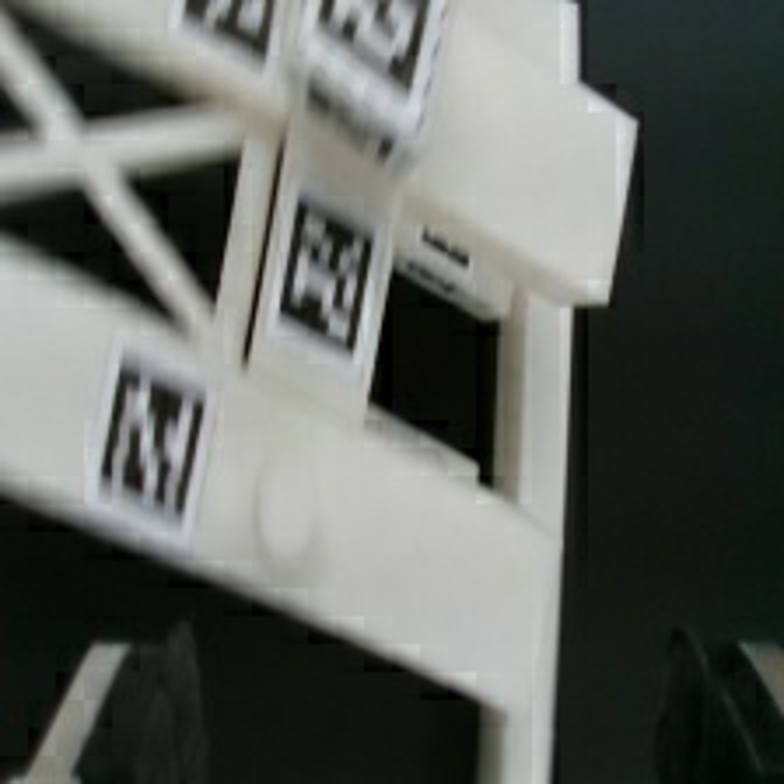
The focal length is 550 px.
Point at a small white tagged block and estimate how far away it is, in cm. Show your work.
Pixel: (369, 68)
Endpoints: (298, 69), (430, 81)
Apparent size = sqrt((430 - 298)**2 + (81 - 69)**2) = 133 px
Real size ~ 2.6 cm
Distance = focal length * real size / apparent size = 550 * 2.6 / 133 = 10.8 cm
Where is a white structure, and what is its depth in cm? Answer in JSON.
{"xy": [267, 481], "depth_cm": 13.2}
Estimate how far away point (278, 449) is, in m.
0.137
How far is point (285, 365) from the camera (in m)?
0.137
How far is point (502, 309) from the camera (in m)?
0.226
